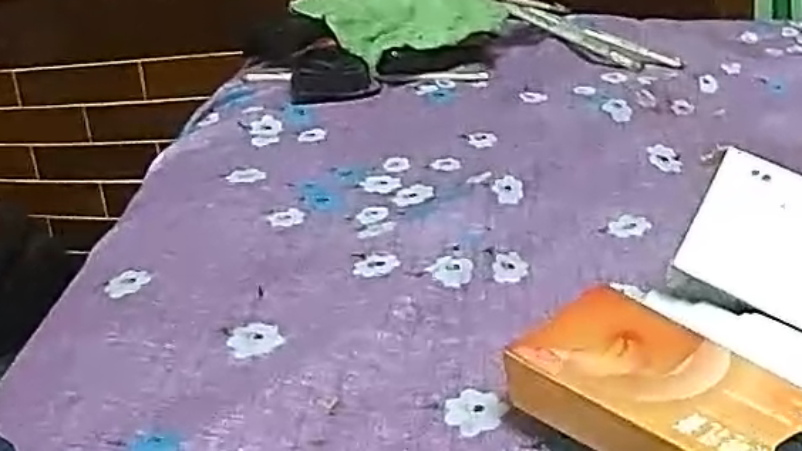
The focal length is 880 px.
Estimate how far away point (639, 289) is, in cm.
37.4
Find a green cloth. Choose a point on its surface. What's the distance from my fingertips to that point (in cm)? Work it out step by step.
Where the fingertips would meet: pixel (393, 410), depth ~ 13.1 cm
Green cloth: pixel (398, 16), depth ~ 70.8 cm
Ahead = object depth - fingertip depth = 70.8 - 13.1 = 57.7 cm
Right of the fingertips ~ 0.3 cm
Down from the fingertips ~ -17.1 cm
Straight-line distance = sqrt(ahead**2 + right**2 + down**2) = sqrt(57.7**2 + 0.3**2 + (-17.1)**2) = 60.2 cm
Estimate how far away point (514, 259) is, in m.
0.41
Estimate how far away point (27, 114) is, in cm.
110.2
